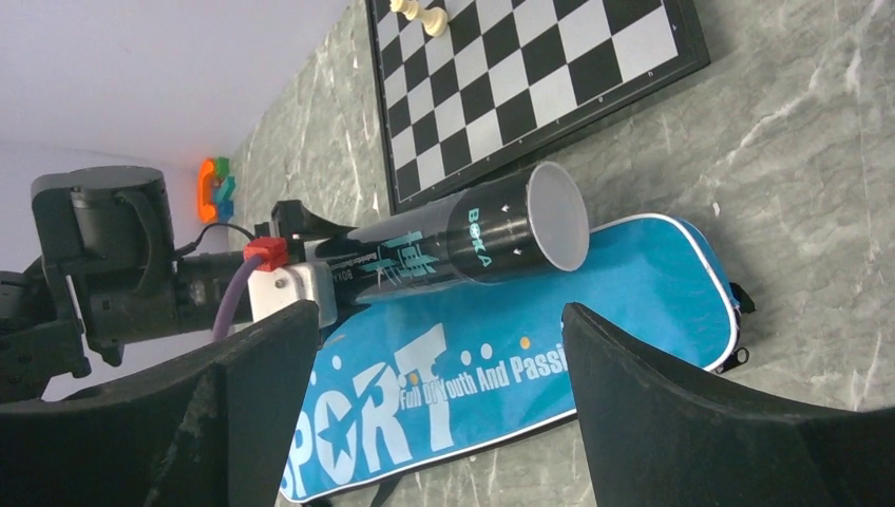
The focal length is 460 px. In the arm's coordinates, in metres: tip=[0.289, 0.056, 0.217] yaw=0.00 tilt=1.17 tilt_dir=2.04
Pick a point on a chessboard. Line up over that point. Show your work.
Chessboard: at (535, 66)
Spot straight below the gripper: (664, 303)
Offset right in the image ≈ -0.093 m
Offset up in the image ≈ 0.182 m
Image right, in the arm's axes = (cos(yaw), sin(yaw)) = (cos(0.00), sin(0.00)) = (1.000, 0.000)
Image up, in the arm's axes = (-sin(yaw), cos(yaw)) = (0.000, 1.000)
Move = offset right × image right + offset up × image up = -0.093 × (1.000, 0.000) + 0.182 × (0.000, 1.000) = (-0.093, 0.182) m
Target = tip + move = (0.289, 0.056) + (-0.093, 0.182) = (0.196, 0.238) m
Length of the move = √((-0.093)² + 0.182²) = 0.204 m
Already lined up (within 0.02 m)? 0.204 ≥ 0.02, so no
